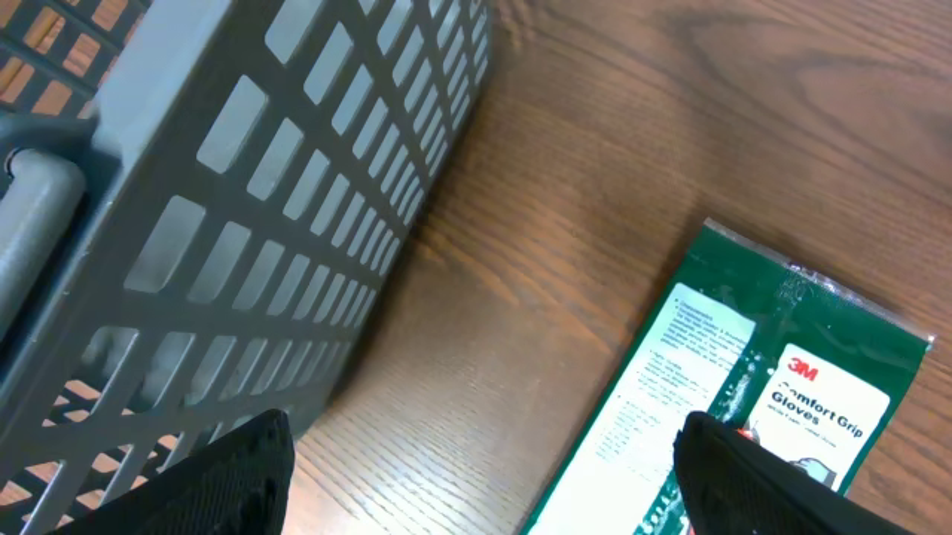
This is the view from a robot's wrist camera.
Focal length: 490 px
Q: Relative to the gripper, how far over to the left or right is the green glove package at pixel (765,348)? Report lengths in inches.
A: right: 6.6
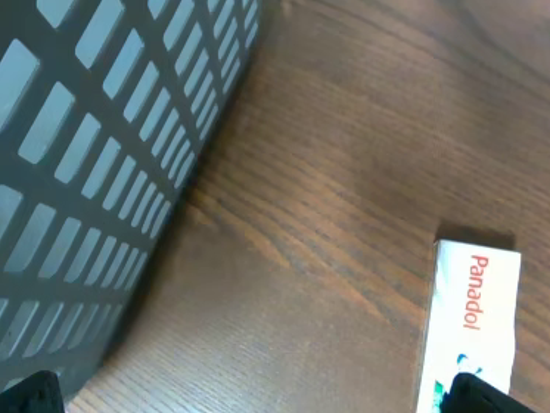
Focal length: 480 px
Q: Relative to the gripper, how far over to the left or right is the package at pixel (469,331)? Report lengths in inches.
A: right: 5.4
